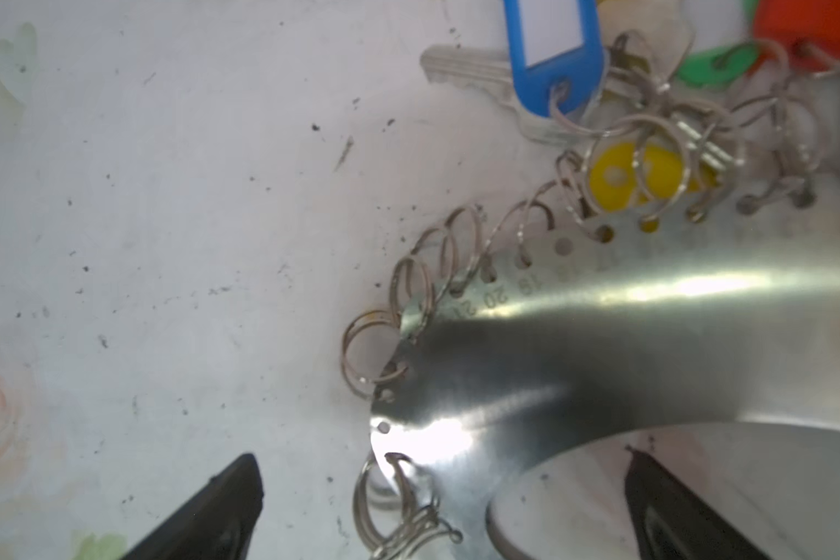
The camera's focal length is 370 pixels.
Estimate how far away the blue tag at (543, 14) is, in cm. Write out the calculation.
Real span ≈ 2.2 cm
Opposite edges: (506, 20), (595, 7)
Span in the image = √((595 - 506)² + (20 - 7)²) = 90 px
Depth = focal length × real span / span in the image = 370 × 2.2 / 90 = 9.0 cm
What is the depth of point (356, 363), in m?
0.122
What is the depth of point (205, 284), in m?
0.141
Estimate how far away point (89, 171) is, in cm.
15.9
